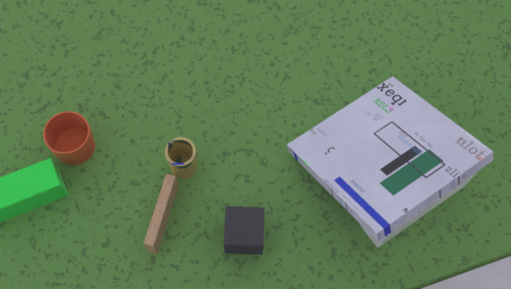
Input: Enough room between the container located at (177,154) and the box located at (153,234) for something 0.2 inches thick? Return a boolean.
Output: True
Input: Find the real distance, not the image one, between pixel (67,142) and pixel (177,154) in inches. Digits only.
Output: 4.9
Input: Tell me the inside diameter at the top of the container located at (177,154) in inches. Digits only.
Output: 1.0
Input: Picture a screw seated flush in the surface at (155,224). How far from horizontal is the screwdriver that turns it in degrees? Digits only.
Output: 90
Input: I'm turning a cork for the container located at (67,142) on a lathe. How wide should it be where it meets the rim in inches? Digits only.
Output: 1.8
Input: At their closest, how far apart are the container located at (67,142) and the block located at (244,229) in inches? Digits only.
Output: 6.5
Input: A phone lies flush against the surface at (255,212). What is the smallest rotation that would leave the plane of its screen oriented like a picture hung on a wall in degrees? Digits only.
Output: 90
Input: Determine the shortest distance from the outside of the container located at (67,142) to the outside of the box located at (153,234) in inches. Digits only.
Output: 3.6
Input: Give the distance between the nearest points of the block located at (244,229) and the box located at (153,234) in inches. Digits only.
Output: 2.4
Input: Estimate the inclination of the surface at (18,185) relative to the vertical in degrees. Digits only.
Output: 90
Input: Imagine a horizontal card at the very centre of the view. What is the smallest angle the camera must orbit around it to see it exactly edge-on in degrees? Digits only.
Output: 68
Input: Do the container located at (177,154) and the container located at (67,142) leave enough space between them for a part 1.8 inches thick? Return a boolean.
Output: True
